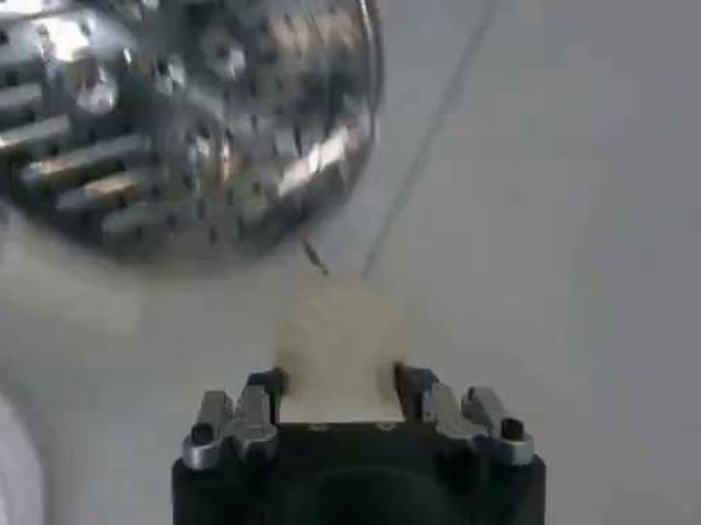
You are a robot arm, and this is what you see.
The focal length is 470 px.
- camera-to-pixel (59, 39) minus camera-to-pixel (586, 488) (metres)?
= -0.542
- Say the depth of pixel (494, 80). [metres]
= 0.735
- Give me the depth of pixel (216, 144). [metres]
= 0.354
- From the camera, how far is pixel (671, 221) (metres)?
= 0.957
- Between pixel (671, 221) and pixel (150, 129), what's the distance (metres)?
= 1.002
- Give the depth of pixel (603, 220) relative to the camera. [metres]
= 0.867
